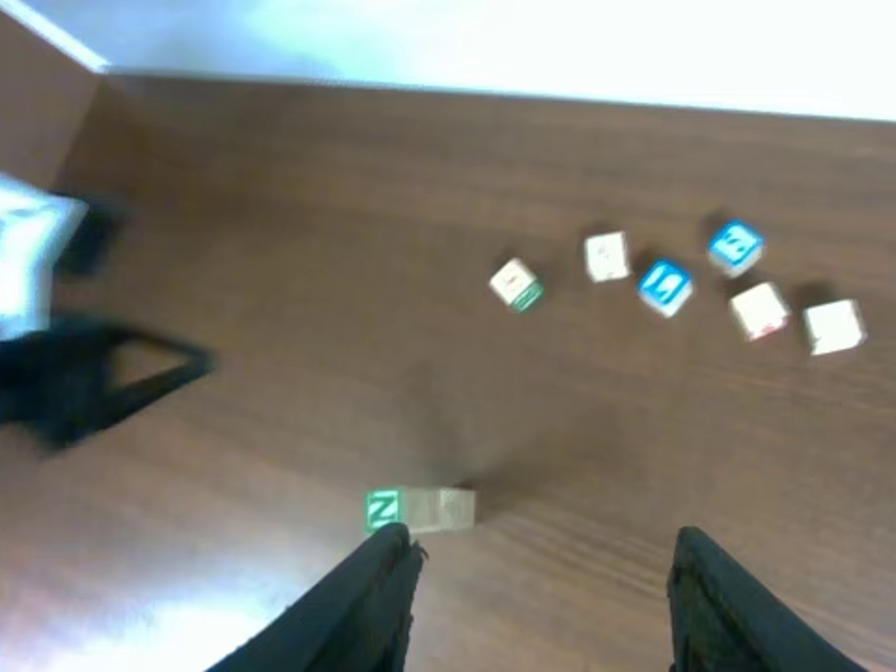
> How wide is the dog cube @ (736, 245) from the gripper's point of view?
3.7 cm
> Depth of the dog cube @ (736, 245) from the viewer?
48.2 cm
